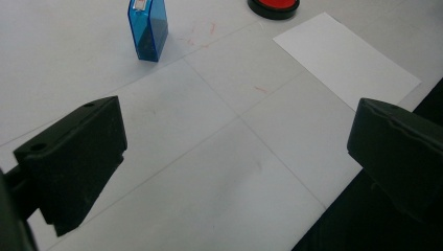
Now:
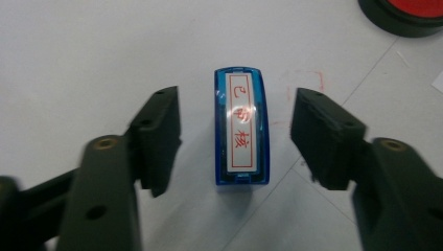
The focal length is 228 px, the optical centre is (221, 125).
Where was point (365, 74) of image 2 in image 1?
[238, 29]
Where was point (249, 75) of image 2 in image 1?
out of view
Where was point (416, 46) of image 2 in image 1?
[271, 23]
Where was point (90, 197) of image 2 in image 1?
on the gripper
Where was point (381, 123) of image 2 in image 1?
[239, 49]
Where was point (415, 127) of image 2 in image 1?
[256, 53]
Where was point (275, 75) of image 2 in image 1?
[188, 21]
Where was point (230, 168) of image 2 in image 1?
[134, 8]
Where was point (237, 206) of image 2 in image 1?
[147, 66]
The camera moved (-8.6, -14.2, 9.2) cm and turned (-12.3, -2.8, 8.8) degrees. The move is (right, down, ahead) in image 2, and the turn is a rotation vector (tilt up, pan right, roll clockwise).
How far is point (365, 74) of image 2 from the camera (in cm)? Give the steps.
In image 1: (238, 29)
Lens distortion: small
Without the rotation = (238, 29) rotated by (12.3, 2.8, -8.8) degrees = (231, -38)
Parallax in x = 231 - 365 = -134 px
Pixels from centre = 231 - 221 = 10 px
Depth = (focal length * move right - pixels from centre * move ahead) / parallax = (228 * (-8.6) - 10 * 9.2) / (-134) = (-1960.8 - 92) / (-134) = -2052.8 / (-134) = 15.3 cm
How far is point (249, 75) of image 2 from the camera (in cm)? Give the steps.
In image 1: out of view, so can't triangulate
Depth by eye: about 8.9 cm
